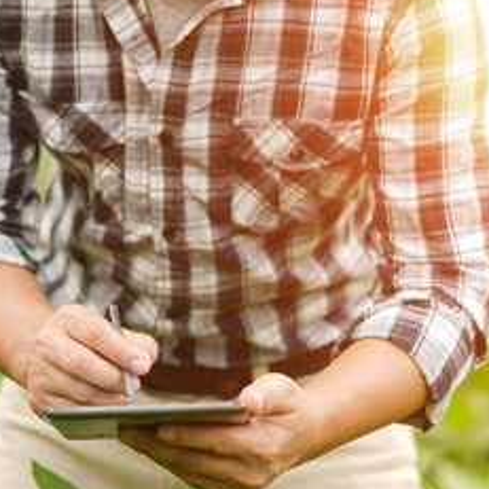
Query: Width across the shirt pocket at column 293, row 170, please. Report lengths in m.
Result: 0.13 meters
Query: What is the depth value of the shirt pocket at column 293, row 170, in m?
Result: 1.46 meters
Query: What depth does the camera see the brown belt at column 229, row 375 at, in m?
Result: 1.57 meters
